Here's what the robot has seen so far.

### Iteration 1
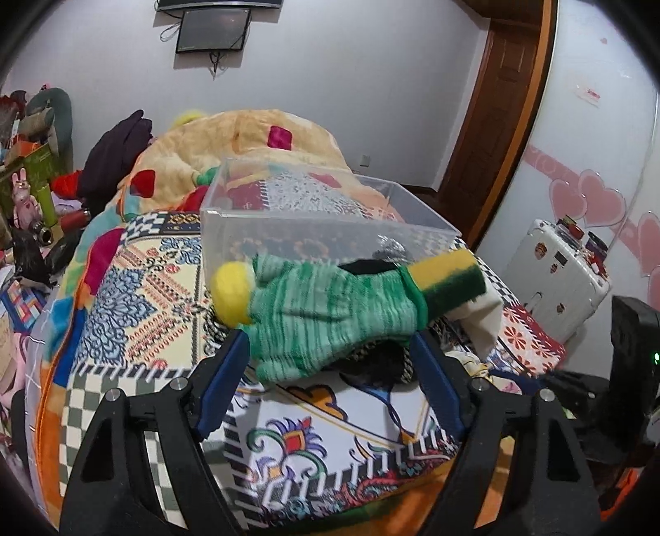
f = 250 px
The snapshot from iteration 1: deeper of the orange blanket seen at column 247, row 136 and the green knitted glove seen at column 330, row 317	The orange blanket.

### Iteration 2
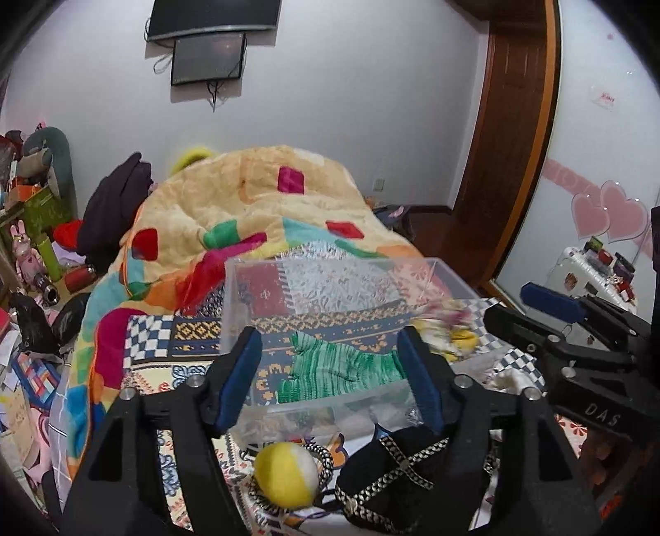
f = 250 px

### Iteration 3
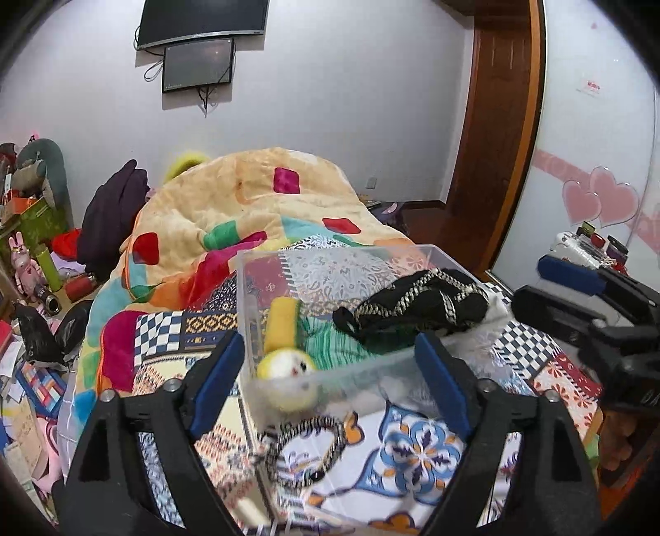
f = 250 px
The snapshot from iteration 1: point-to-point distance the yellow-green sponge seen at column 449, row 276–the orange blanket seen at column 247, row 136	75.0 cm.
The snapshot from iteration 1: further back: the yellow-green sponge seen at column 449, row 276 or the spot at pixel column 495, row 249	The spot at pixel column 495, row 249.
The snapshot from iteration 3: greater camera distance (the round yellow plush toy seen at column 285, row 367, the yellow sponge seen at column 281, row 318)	The yellow sponge.
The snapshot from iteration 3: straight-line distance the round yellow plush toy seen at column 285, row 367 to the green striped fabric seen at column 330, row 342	6.1 cm.
